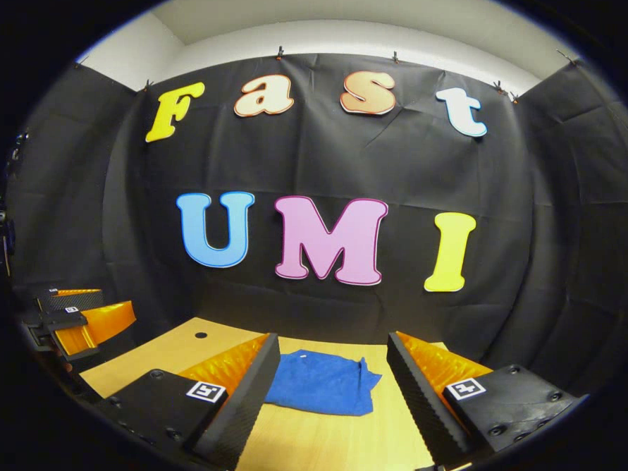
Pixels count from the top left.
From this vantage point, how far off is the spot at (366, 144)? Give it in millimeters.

It's roughly 695 mm from the lens.

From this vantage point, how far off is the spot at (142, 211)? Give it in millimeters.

It's roughly 846 mm from the lens.

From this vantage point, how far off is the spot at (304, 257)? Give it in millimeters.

It's roughly 749 mm from the lens.

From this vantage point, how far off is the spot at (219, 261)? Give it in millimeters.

It's roughly 798 mm from the lens.

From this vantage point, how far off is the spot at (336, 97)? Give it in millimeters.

It's roughly 703 mm from the lens.

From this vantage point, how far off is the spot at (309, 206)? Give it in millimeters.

It's roughly 728 mm from the lens.

